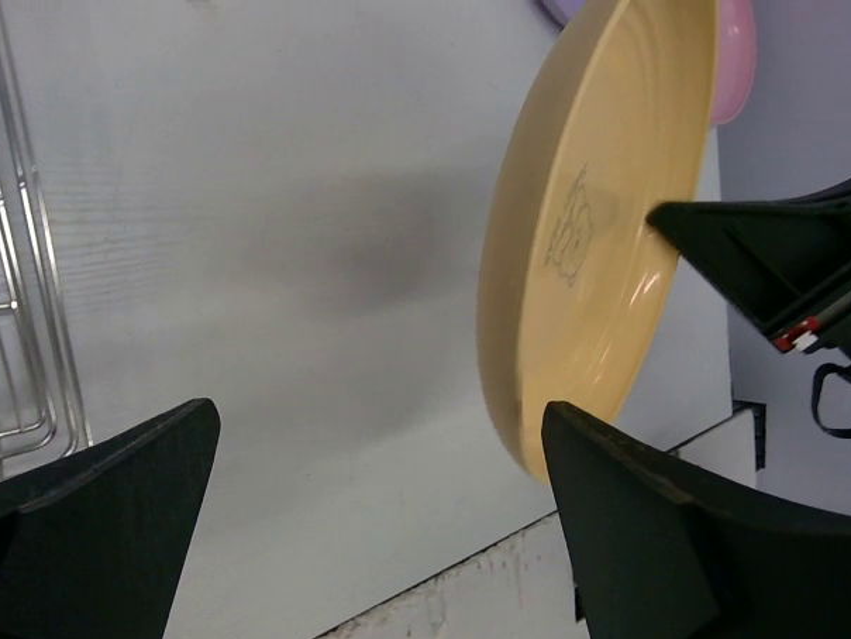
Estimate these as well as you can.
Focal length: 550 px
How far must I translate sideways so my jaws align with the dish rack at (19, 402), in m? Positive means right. -0.201
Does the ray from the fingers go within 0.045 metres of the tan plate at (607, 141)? nope
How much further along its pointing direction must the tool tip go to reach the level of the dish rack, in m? 0.081
